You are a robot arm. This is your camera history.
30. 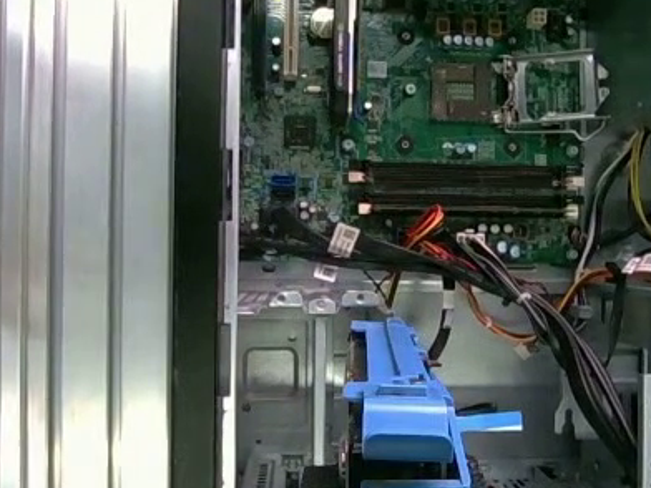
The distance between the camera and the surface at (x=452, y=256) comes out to 39.5 cm.
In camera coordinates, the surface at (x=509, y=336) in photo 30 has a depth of 44.5 cm.
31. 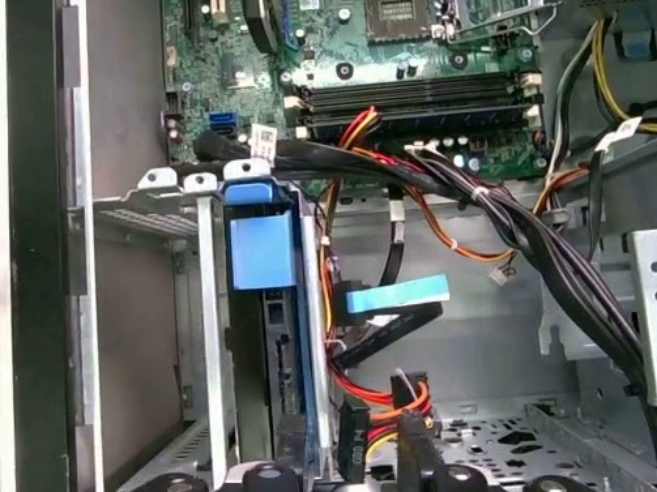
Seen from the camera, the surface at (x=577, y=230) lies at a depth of 29.6 cm.
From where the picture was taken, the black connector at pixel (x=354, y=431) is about 17.9 cm away.
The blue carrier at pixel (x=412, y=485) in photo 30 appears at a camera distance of 12.1 cm.
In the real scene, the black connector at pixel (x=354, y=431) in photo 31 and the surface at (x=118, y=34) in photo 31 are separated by 23.4 cm, point to point.
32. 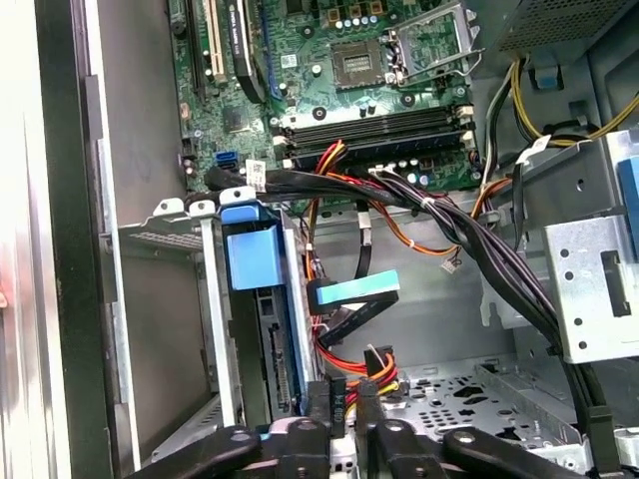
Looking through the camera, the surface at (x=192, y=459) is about 9.0 cm away.
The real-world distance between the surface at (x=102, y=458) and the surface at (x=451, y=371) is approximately 25.4 cm.
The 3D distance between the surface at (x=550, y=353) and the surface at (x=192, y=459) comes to 18.5 cm.
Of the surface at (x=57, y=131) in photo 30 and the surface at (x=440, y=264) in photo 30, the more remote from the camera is the surface at (x=57, y=131) in photo 30.
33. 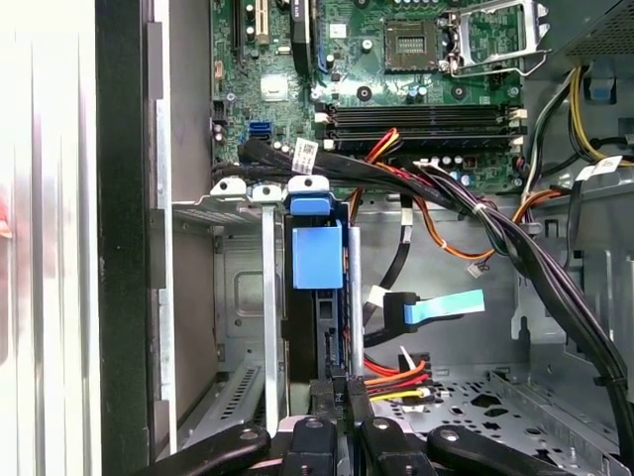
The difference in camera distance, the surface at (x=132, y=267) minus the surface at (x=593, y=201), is -7.9 cm.
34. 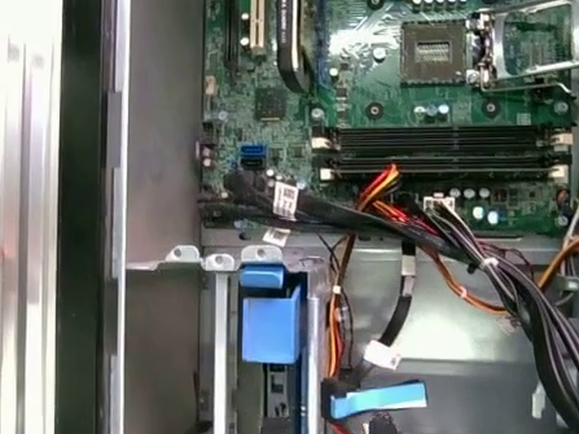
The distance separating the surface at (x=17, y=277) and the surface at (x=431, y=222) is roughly 32.1 cm.
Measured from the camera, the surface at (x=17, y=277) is 40.6 cm away.
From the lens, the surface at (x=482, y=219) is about 32.9 cm away.
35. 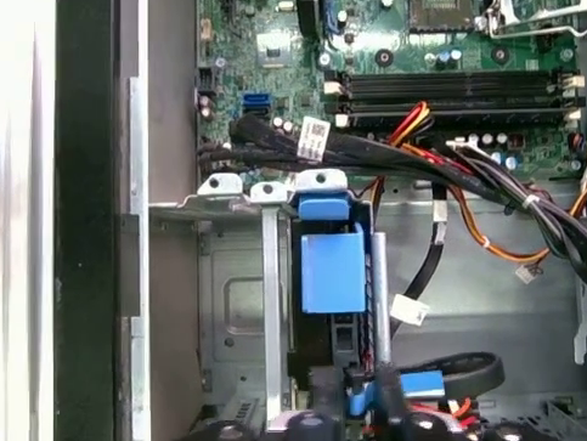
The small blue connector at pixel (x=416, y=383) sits 15.7 cm from the camera.
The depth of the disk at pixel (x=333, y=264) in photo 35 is 16.2 cm.
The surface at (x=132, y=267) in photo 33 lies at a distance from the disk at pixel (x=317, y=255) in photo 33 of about 7.3 cm.
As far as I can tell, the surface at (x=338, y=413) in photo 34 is 16.9 cm from the camera.
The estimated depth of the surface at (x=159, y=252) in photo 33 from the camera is 15.7 cm.
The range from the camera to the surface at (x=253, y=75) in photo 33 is 30.9 cm.
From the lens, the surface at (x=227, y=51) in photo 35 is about 30.8 cm away.
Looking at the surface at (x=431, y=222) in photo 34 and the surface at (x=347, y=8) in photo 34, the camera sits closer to the surface at (x=431, y=222) in photo 34.
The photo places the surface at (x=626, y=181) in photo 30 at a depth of 45.7 cm.
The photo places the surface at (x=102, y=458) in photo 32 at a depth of 16.6 cm.
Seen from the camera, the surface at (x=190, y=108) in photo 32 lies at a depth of 34.1 cm.
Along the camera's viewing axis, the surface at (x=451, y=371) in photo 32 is 32.2 cm out.
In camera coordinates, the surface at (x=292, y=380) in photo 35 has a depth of 16.8 cm.
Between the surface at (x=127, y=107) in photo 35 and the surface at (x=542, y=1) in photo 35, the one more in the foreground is the surface at (x=127, y=107) in photo 35.
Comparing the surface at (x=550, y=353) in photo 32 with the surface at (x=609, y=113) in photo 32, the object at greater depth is the surface at (x=609, y=113) in photo 32.
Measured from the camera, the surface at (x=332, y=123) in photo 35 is 29.9 cm away.
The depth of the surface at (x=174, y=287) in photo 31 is 34.4 cm.
